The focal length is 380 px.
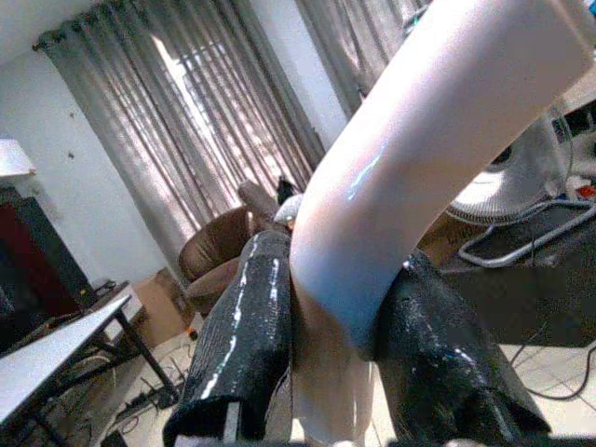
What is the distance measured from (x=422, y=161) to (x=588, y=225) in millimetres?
1255

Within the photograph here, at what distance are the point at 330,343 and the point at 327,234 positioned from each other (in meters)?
0.02

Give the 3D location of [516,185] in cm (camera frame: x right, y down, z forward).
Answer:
(62.3, -9.6, 107.0)

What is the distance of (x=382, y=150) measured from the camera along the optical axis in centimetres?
6.2

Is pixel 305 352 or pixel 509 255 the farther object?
pixel 509 255

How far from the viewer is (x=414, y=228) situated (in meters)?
0.07

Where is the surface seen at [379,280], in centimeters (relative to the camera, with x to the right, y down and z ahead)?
(1.5, 1.1, 6.8)

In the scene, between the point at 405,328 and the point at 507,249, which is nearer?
the point at 405,328

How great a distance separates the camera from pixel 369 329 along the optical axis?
0.07 metres

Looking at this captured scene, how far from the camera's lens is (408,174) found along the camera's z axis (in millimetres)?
61

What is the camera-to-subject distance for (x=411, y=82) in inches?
2.41

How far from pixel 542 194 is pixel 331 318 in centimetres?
121.0

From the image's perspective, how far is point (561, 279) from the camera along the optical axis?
97.1 cm

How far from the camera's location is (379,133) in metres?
0.06

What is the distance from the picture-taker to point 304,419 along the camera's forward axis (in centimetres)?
9.3

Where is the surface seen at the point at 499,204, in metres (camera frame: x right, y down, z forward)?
(0.576, -0.043, 1.072)

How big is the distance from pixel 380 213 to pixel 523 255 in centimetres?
116.6

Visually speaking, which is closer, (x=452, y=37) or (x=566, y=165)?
(x=452, y=37)

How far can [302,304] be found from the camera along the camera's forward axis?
7.1cm
